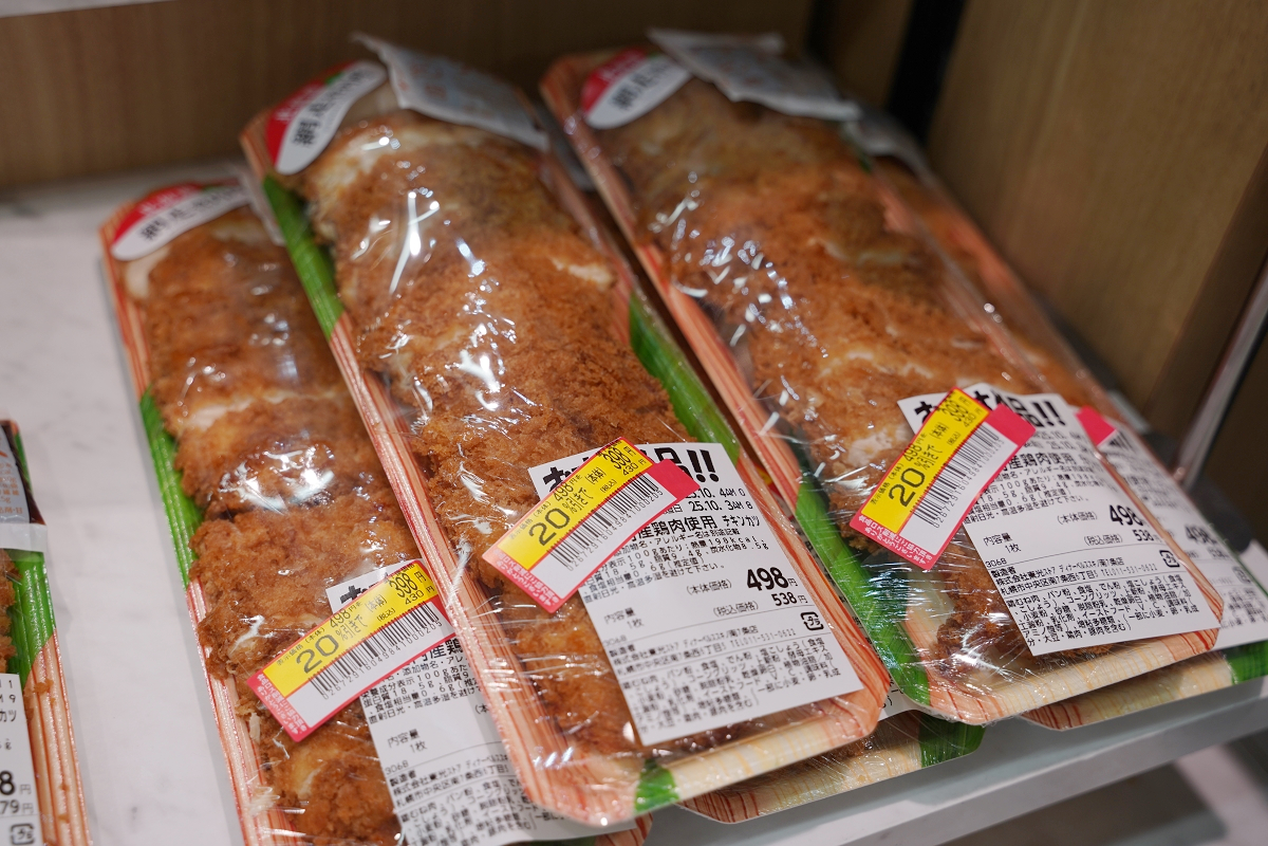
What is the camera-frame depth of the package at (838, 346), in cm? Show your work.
Edge pixels: (643, 48), (1069, 728)
True span across the view ≈ 26.0 cm
Span in pixels = √((1069 - 643)² + (728 - 48)²) = 802 px
Focal length ≈ 1650 px
Distance = focal length × true span / span in pixels = 1650 × 26.0 / 802 = 53.5 cm
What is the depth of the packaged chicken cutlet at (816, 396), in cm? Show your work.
Edge pixels: (642, 49), (1065, 730)
True span across the view ≈ 26.0 cm
Span in pixels = √((1065 - 642)² + (730 - 49)²) = 802 px
Distance = focal length × true span / span in pixels = 1650 × 26.0 / 802 = 53.5 cm
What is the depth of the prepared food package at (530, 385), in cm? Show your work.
Edge pixels: (303, 83), (742, 779)
True span across the view ≈ 24.8 cm
Span in pixels = √((742 - 303)² + (779 - 83)²) = 823 px
Distance = focal length × true span / span in pixels = 1650 × 24.8 / 823 = 49.7 cm
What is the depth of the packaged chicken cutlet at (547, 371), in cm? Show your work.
Edge pixels: (369, 62), (730, 784)
True span across the view ≈ 24.4 cm
Span in pixels = √((730 - 369)² + (784 - 62)²) = 807 px
Distance = focal length × true span / span in pixels = 1650 × 24.4 / 807 = 49.9 cm
